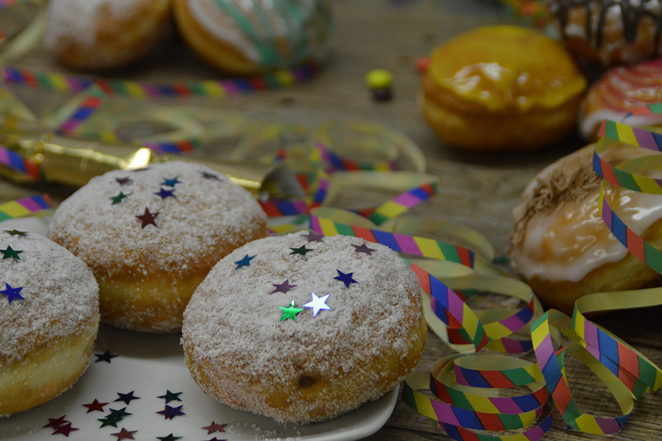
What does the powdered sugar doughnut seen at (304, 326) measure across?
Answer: 8.3 cm
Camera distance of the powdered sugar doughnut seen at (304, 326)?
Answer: 30.9 cm
